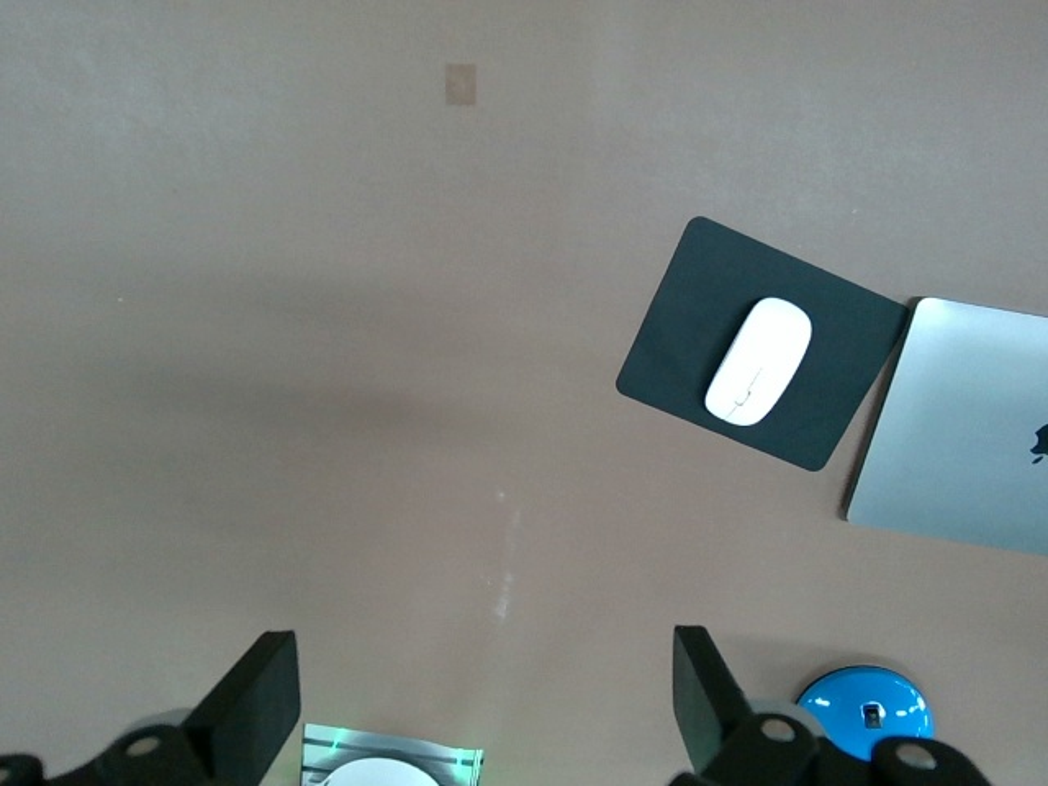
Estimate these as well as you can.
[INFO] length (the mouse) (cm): 11.1
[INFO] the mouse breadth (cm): 5.7
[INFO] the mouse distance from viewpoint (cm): 52.2
